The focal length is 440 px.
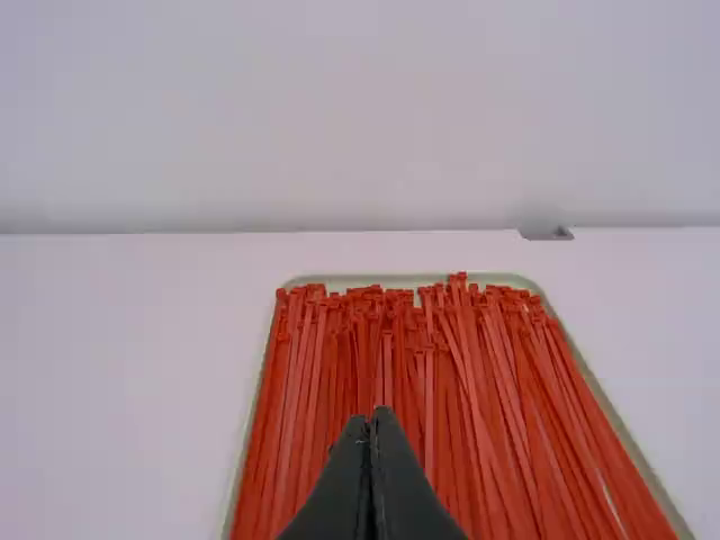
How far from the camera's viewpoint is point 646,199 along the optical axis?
0.58 metres

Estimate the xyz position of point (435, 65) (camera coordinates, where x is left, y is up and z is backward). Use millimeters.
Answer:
(-74, 232, -486)

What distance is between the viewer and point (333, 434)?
297mm

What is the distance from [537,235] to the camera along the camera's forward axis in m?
0.57

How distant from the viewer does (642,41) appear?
482 mm

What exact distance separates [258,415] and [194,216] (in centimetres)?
34.4

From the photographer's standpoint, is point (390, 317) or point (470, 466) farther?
point (390, 317)

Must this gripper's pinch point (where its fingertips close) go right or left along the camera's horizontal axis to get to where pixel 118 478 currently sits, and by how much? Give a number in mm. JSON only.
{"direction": "left", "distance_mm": 157}

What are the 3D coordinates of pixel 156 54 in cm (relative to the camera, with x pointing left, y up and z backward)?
(22.8, 23.6, -46.7)

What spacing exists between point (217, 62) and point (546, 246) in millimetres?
433

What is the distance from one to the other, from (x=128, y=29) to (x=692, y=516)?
2.060ft

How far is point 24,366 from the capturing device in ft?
1.15

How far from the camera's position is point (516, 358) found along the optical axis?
355 mm

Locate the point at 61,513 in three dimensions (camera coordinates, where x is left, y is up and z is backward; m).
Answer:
(0.180, -0.139, -0.254)

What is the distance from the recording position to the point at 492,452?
0.28 metres

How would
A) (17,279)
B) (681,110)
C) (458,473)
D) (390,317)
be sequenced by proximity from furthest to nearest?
(681,110), (17,279), (390,317), (458,473)

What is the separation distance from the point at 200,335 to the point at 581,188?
0.49 m

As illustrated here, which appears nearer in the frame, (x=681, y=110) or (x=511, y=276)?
(x=511, y=276)

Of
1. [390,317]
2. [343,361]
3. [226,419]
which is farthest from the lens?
[390,317]

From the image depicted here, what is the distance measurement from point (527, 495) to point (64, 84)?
0.59m

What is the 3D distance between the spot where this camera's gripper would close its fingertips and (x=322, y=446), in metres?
0.21

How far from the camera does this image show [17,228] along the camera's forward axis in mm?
563

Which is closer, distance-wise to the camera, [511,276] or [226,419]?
[226,419]

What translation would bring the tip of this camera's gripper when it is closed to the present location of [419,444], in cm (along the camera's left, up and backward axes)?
(-3.2, -7.9, -19.6)

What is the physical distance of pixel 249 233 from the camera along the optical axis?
553mm

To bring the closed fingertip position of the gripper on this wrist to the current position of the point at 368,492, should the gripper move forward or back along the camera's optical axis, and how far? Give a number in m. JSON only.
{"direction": "back", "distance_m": 0.024}

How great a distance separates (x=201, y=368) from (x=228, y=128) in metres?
0.29
